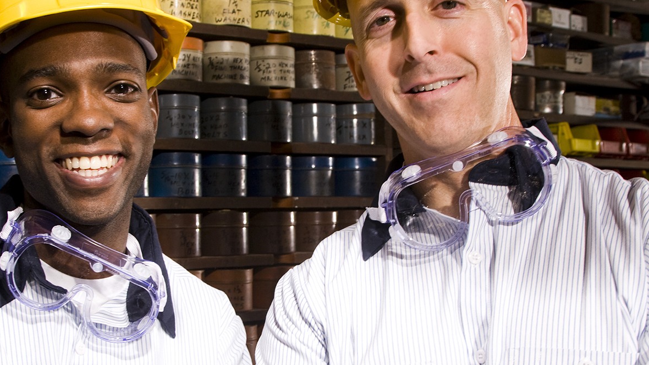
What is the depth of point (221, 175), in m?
3.51
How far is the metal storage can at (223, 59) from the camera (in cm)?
353.7
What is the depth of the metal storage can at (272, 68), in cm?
361.5
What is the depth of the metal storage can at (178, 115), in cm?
340.6
